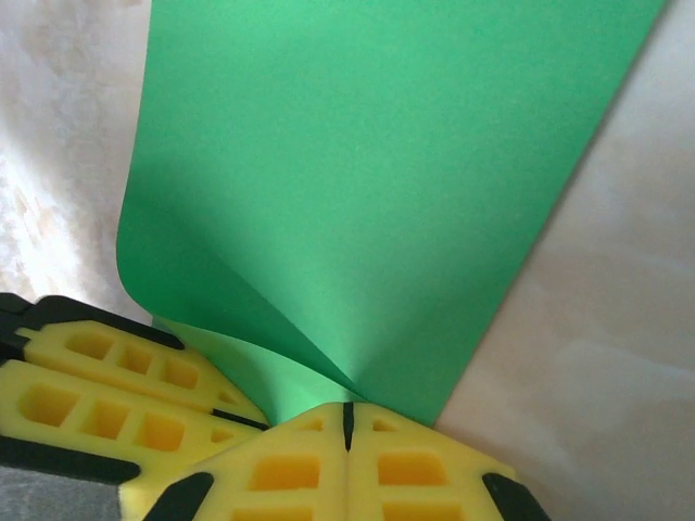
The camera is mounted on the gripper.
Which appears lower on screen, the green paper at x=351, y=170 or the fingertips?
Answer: The fingertips.
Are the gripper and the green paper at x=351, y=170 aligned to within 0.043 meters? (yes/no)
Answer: No.
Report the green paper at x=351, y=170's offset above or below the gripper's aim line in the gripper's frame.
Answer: 0.054 meters up.
